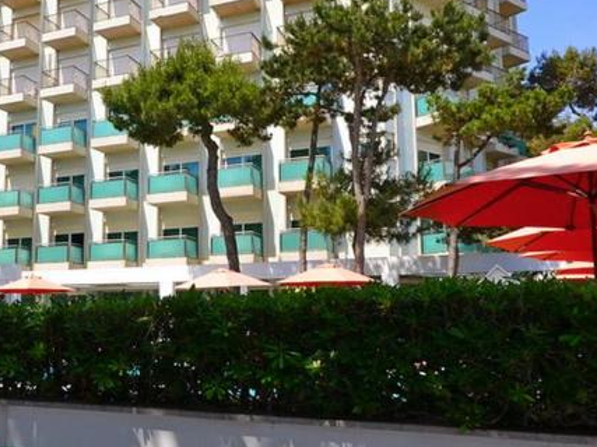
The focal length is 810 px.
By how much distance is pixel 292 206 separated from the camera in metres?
30.1

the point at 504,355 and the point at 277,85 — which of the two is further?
the point at 277,85

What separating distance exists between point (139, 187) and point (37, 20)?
11.0m

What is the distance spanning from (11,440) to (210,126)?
19.0 metres

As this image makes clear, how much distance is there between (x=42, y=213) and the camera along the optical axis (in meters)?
33.6

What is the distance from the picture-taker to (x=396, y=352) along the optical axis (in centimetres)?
419

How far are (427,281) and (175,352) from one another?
1459 mm

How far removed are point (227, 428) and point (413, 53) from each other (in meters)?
16.2

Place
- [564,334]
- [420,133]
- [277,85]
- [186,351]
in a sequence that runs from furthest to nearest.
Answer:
[420,133] > [277,85] > [186,351] > [564,334]

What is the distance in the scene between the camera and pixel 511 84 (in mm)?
23577

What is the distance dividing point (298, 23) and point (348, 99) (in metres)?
7.53

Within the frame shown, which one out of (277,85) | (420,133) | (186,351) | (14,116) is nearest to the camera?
(186,351)

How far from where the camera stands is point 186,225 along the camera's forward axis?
31749 mm

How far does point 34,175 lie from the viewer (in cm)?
3514

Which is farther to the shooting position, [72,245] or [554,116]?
[72,245]

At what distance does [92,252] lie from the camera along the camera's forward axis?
31976 mm

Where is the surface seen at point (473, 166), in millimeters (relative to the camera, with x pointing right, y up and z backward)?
(6295, 2141, -30813)

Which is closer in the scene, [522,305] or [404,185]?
[522,305]

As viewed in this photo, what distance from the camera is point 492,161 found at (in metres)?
31.5

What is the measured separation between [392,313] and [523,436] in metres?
0.80

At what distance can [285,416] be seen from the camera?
435 cm

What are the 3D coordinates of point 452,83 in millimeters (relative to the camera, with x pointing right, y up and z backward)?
(3782, 3549, -20774)

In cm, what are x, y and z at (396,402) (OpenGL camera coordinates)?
(47, -89, -425)
